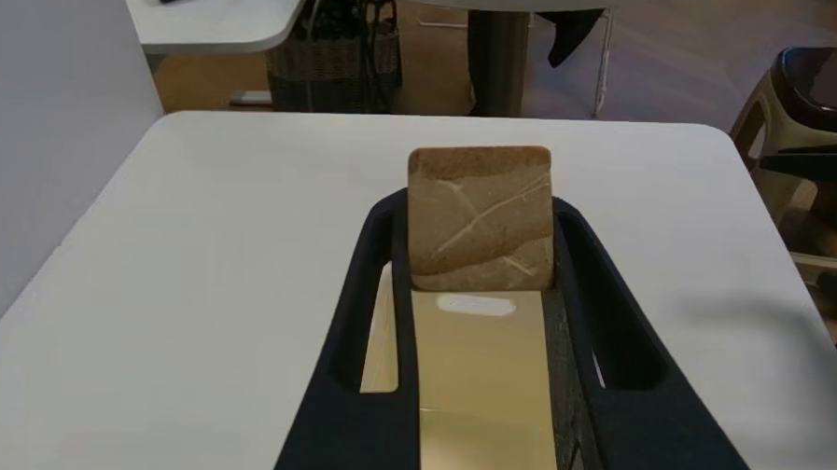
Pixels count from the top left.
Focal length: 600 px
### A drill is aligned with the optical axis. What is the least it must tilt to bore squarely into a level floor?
46 deg

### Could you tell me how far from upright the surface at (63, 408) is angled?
90 deg

